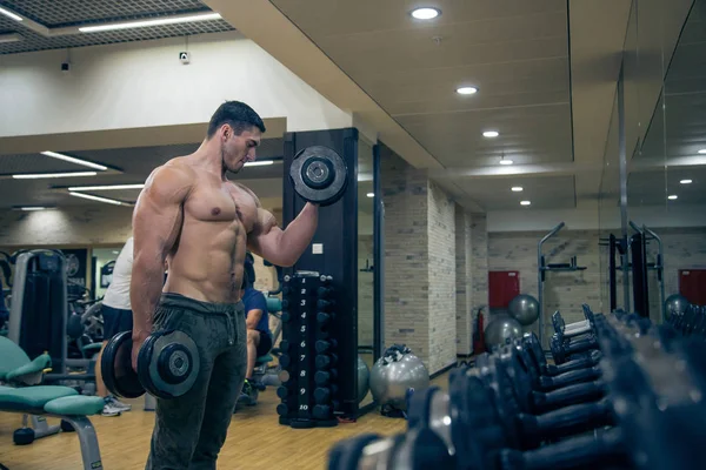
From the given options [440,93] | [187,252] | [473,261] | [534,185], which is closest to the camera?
[187,252]

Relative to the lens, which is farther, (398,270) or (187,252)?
(398,270)

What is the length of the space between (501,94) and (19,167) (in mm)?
6568

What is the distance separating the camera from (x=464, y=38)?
3850 millimetres

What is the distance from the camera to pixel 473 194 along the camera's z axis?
954 centimetres

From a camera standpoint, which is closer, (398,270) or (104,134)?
(104,134)

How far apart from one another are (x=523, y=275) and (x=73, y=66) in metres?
8.53

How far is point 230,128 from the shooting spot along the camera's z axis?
7.25 ft

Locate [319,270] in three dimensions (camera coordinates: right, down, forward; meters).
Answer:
(-0.26, 0.28, 5.20)

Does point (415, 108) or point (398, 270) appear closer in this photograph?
point (415, 108)

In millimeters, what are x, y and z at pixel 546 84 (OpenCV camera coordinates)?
(1329, -1038, 4656)

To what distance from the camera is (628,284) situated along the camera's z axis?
3.72 metres

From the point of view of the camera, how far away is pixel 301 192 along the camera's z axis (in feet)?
7.63

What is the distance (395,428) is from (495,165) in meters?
3.80

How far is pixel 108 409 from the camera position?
17.7ft

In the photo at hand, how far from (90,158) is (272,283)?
399 cm

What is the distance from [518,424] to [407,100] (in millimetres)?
4527

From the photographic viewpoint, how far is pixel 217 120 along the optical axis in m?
2.22

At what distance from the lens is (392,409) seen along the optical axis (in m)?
5.49

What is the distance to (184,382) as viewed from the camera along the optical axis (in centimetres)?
188

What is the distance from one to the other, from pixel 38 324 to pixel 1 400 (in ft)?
5.71

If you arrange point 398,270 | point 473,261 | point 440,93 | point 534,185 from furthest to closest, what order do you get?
point 473,261
point 534,185
point 398,270
point 440,93

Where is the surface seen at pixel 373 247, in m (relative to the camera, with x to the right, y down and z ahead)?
(0.18, 0.11, 5.84)
